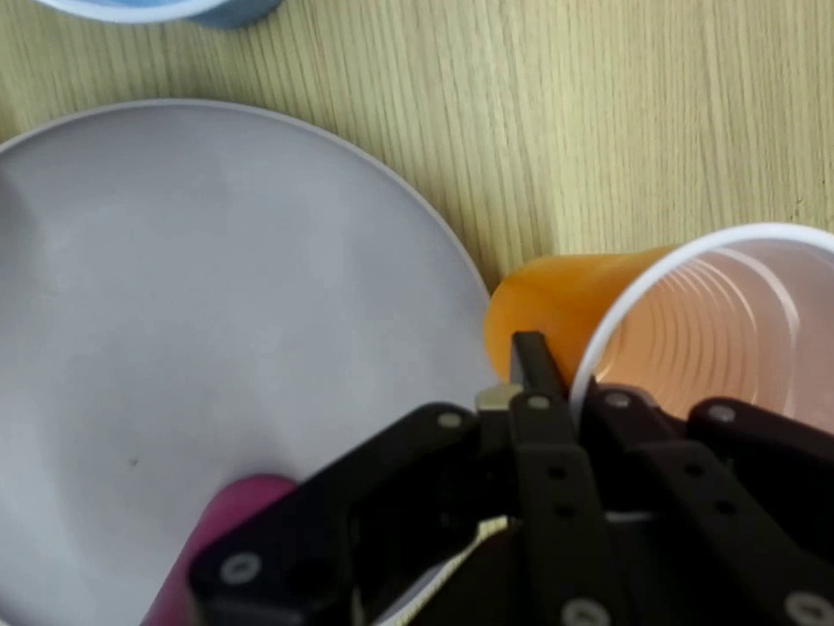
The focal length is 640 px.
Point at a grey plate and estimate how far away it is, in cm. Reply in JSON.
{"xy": [152, 262], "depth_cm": 26.8}
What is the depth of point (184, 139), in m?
0.258
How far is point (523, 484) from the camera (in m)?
0.096
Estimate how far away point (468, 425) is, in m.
0.120
